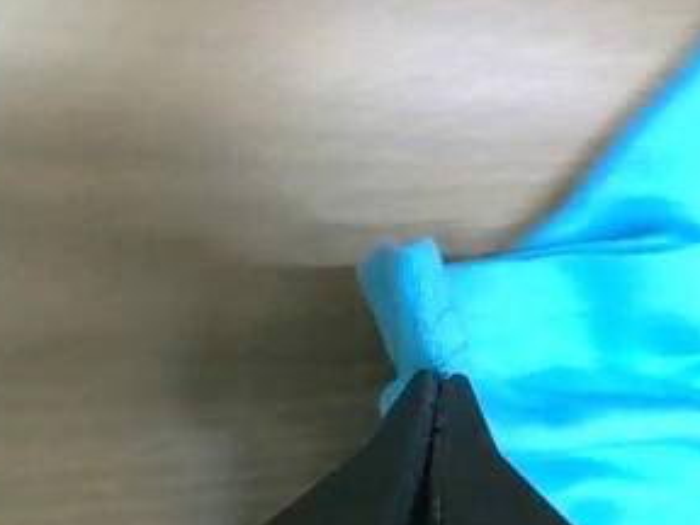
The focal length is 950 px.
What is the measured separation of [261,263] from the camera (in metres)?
0.21

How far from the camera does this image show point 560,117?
22.9cm

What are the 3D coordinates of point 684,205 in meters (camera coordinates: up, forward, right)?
(0.015, 0.237, 0.086)

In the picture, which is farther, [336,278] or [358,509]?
[336,278]

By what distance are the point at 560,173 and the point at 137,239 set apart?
101mm

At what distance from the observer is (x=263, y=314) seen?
0.699 feet

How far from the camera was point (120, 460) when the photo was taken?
20.8cm

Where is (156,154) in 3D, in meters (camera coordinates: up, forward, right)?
(0.022, 0.200, -0.039)

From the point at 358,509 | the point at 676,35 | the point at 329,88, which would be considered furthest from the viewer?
the point at 676,35

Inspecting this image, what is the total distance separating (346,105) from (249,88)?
0.070 feet

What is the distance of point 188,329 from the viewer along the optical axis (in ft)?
0.68

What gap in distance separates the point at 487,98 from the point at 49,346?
0.359 feet

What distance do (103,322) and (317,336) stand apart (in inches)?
1.80

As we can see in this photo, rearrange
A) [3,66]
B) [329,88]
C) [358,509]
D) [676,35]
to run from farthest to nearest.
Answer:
[676,35]
[329,88]
[3,66]
[358,509]

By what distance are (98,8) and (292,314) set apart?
74mm

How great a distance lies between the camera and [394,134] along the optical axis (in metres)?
0.22

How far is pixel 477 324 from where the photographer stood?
222 millimetres

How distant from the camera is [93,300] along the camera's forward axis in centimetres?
20.1

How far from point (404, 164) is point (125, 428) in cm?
8.3

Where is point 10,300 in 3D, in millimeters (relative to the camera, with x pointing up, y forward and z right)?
(-7, 196, -66)

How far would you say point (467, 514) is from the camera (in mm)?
88

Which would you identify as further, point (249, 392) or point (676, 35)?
point (676, 35)
